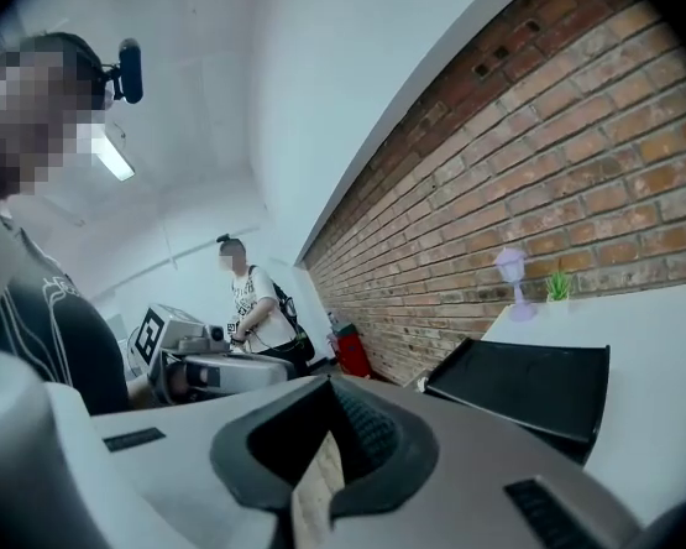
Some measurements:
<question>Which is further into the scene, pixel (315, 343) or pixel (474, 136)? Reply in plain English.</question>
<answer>Out of pixel (315, 343) and pixel (474, 136), the one further from the camera is pixel (315, 343).</answer>
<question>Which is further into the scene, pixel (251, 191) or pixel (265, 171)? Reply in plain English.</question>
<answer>Out of pixel (251, 191) and pixel (265, 171), the one further from the camera is pixel (251, 191).</answer>
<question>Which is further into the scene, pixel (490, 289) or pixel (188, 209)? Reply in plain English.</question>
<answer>Out of pixel (490, 289) and pixel (188, 209), the one further from the camera is pixel (188, 209).</answer>
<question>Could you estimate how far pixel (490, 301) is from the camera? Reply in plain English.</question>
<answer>The z-distance from the camera to pixel (490, 301) is 0.52 m.</answer>
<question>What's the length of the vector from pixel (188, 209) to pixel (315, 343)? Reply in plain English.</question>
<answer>As the crow flies, pixel (188, 209) to pixel (315, 343) is 2.46 m.</answer>
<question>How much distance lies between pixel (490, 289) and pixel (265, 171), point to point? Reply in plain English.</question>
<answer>The real-world distance between pixel (490, 289) and pixel (265, 171) is approximately 2.15 m.</answer>
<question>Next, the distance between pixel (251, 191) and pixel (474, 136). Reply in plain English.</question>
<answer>A string stretched from pixel (251, 191) to pixel (474, 136) would measure 2.66 m.</answer>
